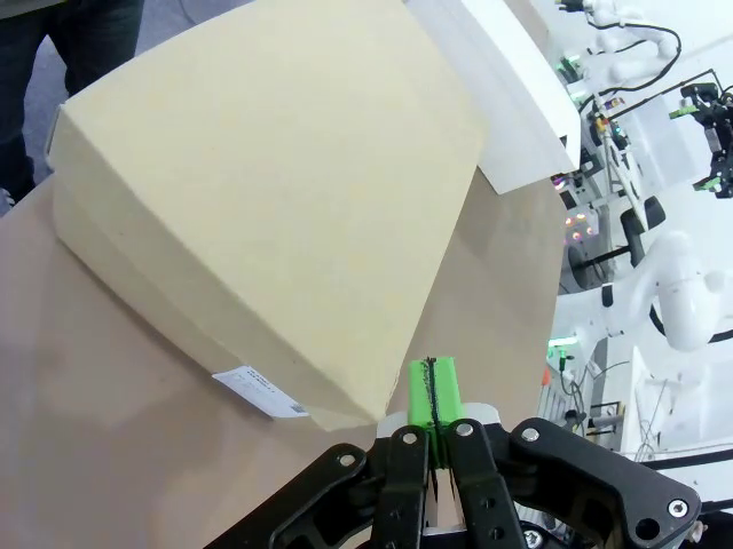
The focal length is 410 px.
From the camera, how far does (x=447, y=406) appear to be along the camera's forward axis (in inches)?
4.84

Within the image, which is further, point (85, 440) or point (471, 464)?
point (85, 440)

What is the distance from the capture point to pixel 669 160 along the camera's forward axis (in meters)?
2.44

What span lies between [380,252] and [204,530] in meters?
0.22

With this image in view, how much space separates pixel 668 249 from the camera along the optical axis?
69.3cm

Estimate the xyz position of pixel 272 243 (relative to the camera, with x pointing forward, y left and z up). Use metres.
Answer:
(0.188, 0.048, 0.024)

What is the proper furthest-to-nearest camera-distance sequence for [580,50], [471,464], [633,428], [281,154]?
[580,50] > [633,428] > [281,154] > [471,464]

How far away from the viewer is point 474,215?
1.864ft

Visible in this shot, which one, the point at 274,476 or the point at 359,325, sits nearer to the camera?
the point at 359,325

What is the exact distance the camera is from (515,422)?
1.710ft

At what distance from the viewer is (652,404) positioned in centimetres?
106.8

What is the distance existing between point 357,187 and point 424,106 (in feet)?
0.43

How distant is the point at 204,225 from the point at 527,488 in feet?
0.51

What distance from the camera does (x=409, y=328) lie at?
244mm

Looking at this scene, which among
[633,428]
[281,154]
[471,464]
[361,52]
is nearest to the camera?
[471,464]

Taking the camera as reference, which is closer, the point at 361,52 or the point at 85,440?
the point at 85,440

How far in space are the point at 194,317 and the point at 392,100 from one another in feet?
0.68

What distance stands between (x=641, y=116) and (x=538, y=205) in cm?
267.5

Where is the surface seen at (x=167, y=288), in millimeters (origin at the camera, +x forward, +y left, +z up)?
(185, 101, 3)

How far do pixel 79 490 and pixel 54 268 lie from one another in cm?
14.1

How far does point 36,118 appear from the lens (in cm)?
78.7

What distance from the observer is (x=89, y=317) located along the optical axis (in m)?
0.22

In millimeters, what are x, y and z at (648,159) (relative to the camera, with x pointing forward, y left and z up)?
(2545, -2079, 1026)
